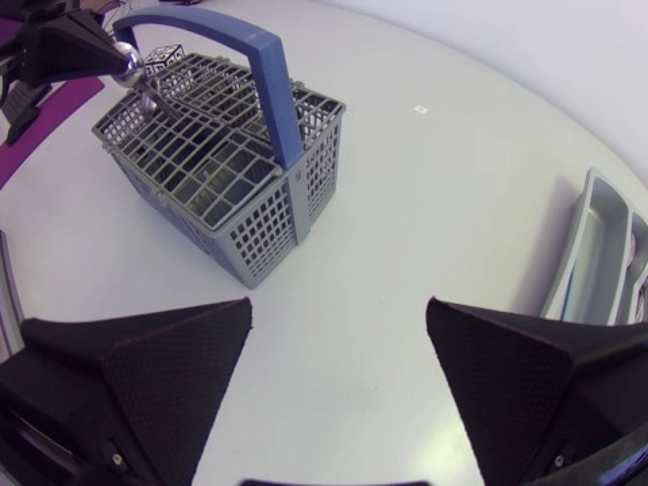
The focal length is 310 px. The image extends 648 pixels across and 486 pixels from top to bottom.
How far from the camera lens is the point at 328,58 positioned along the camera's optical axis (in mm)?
468

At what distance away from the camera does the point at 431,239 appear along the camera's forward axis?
30.8cm

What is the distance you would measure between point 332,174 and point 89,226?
0.323 m

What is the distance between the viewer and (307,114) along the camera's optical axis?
0.225 meters

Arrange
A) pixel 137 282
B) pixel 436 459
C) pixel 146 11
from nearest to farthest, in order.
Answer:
pixel 146 11
pixel 436 459
pixel 137 282

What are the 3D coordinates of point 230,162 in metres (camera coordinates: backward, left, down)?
(-0.200, 0.065, -0.055)

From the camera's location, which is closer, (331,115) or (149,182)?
(149,182)

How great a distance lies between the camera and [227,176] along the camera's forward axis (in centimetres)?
19.8

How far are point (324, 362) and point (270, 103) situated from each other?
0.209m

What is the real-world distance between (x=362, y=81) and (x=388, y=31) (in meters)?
0.227

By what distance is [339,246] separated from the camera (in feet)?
1.003

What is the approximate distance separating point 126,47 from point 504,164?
445 millimetres

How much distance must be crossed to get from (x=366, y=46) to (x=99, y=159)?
1.678 ft

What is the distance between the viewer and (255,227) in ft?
0.695

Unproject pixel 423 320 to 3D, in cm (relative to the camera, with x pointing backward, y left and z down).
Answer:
(-27.0, -9.1, 7.3)

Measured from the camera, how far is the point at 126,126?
230mm

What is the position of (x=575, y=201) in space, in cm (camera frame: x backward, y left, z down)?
(-33.0, -36.2, -5.5)

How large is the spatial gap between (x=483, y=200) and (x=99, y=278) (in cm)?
46.7

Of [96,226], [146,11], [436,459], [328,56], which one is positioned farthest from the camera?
[328,56]

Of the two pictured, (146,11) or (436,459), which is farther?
(436,459)

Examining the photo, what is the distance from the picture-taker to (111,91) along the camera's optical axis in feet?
1.513

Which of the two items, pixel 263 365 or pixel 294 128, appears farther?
pixel 263 365

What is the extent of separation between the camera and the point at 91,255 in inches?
11.82
